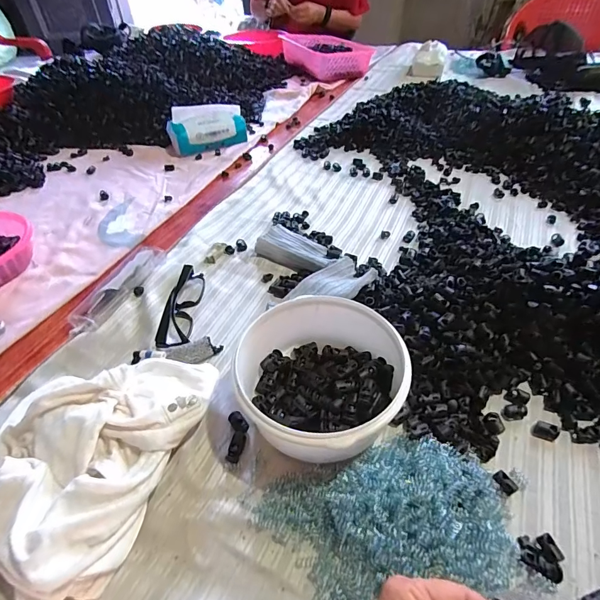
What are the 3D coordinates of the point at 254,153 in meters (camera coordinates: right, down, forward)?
(-0.101, -0.325, 0.869)

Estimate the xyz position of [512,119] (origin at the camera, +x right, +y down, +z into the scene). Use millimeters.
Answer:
(411, -350, 757)

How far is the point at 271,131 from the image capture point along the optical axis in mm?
943

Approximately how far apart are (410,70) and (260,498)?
132.6 cm

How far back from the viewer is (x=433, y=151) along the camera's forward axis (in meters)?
0.798

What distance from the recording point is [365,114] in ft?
2.852

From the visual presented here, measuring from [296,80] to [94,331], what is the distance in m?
1.077

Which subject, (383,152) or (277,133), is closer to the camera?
(383,152)

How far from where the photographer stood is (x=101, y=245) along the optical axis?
64.8 centimetres

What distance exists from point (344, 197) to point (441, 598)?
60.1cm

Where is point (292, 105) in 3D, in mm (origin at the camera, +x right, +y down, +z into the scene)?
(-21, -528, 1061)

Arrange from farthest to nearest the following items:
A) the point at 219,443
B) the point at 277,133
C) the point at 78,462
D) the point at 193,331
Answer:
the point at 277,133 > the point at 193,331 > the point at 219,443 > the point at 78,462

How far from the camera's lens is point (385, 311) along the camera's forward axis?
18.19 inches

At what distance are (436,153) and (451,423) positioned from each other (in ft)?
1.992

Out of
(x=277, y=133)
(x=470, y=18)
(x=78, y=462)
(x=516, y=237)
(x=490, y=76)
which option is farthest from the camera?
(x=470, y=18)

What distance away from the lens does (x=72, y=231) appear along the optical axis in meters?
0.687

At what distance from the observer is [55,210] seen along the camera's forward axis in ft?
2.442

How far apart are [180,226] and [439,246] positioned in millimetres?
432

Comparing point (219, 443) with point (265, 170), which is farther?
point (265, 170)

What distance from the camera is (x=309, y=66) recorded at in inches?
48.66

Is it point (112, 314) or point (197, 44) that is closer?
point (112, 314)

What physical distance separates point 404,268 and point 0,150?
3.184ft

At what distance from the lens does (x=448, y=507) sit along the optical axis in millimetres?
323
